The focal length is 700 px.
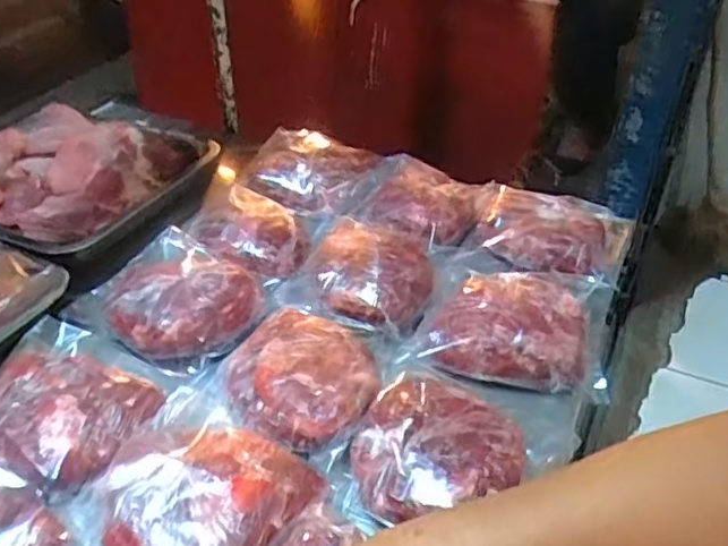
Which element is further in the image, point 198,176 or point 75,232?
point 198,176

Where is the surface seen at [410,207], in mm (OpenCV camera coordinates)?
(48, -67, 722)

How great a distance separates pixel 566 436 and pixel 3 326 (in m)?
0.462

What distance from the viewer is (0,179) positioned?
790 millimetres

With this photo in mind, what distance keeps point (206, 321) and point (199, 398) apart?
0.078 m

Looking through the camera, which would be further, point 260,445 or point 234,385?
point 234,385

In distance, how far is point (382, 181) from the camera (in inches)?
31.01

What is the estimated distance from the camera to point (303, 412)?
50.3cm

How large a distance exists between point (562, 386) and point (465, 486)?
0.501 feet

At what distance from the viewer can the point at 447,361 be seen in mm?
574

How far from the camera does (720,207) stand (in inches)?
67.46

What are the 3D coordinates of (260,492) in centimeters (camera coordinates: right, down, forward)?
(-6.6, 14.1, 44.9)

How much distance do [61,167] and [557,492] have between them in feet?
2.161

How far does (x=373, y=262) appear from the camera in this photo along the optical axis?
0.628 meters

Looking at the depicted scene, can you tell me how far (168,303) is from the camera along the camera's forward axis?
23.19 inches

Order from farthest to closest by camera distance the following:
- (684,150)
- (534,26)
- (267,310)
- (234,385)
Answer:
(684,150)
(534,26)
(267,310)
(234,385)

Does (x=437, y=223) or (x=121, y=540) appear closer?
(x=121, y=540)

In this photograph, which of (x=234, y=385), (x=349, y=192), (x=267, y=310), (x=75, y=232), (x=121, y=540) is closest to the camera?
(x=121, y=540)

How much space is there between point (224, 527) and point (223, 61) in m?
0.678

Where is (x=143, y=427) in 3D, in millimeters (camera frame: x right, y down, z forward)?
(-160, 112, 504)

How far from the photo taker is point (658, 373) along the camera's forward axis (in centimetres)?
150.6

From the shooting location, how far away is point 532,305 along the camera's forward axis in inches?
22.97
